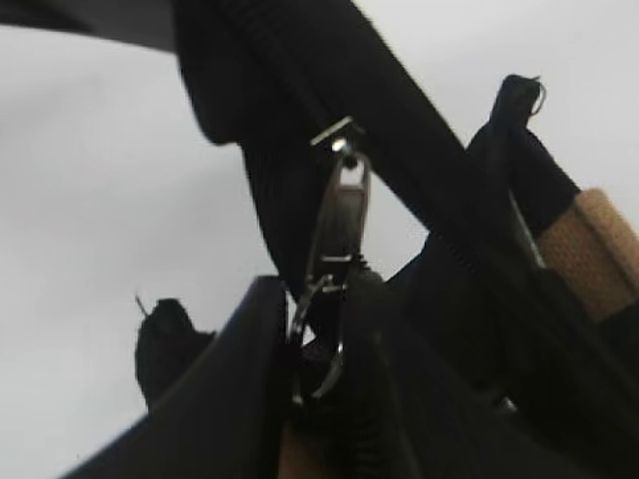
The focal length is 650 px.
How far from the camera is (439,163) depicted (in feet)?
0.350

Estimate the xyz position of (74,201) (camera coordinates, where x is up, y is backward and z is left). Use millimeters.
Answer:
(21, -368, 138)

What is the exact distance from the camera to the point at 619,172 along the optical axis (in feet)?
1.114

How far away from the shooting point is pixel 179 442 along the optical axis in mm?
71

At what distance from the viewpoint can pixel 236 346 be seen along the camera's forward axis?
0.303 ft

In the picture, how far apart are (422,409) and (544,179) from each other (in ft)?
0.245

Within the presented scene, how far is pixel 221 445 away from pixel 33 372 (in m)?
0.299

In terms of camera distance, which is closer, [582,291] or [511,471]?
[511,471]

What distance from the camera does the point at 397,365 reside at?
0.087m

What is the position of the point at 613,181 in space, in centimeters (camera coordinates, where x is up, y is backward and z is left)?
(3.0, -33.8, -15.3)

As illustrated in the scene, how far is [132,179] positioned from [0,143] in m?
0.089

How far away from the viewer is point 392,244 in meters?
0.341

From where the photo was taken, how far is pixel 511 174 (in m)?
0.142

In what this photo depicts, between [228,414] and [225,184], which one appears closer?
[228,414]

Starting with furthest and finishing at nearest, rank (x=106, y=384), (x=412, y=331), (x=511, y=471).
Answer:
(x=106, y=384) → (x=412, y=331) → (x=511, y=471)

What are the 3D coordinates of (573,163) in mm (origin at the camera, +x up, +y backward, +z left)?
(41, -344, -135)

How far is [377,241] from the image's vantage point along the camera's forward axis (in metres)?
0.342

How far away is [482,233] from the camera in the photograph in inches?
4.46

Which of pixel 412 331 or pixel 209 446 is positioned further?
pixel 412 331

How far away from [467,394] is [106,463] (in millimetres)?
42

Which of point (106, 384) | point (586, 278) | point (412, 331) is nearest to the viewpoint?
point (412, 331)

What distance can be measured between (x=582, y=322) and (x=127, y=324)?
0.265 meters

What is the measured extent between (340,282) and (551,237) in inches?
1.93
